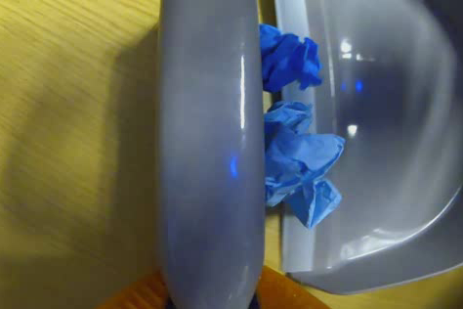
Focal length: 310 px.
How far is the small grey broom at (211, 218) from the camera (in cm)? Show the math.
Real size: about 3.7 cm
Endpoints: (158, 218), (263, 218)
Size in the image = 263 - 158 = 105 px
Distance = focal length * real size / size in the image = 310 * 3.7 / 105 = 10.9 cm
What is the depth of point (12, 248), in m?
0.132
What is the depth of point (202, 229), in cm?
9.8
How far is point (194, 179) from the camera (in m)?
0.102
